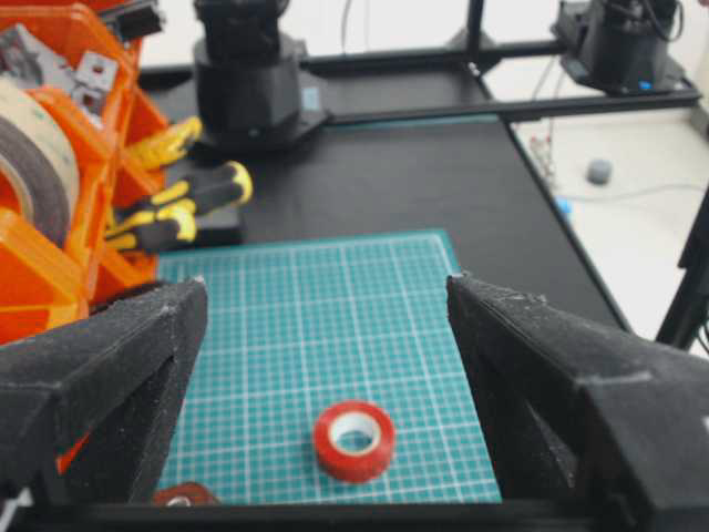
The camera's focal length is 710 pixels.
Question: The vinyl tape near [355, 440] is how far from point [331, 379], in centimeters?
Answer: Straight line: 6.7 centimeters.

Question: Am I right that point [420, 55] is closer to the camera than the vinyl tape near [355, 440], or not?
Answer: No.

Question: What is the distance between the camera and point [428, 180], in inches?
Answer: It's roughly 32.1 inches from the lens.

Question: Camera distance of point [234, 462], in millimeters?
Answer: The camera is 529 millimeters from point [234, 462].

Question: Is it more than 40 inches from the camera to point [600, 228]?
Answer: Yes.

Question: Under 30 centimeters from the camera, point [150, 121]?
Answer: No.

